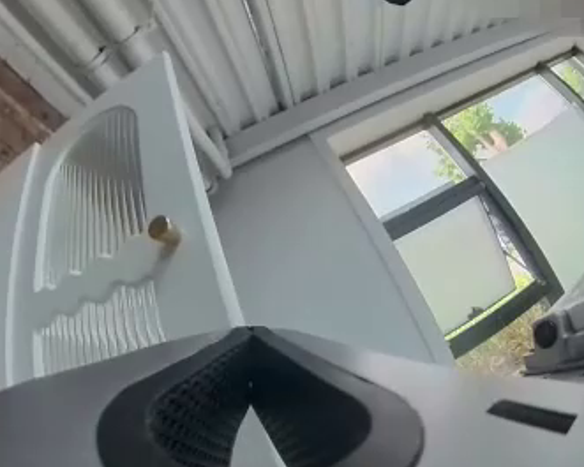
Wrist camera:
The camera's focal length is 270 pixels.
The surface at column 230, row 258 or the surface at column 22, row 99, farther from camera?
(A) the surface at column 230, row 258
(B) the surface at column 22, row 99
A
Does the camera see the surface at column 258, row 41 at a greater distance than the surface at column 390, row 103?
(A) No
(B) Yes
A
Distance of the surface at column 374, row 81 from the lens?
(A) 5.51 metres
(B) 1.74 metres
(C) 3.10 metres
B
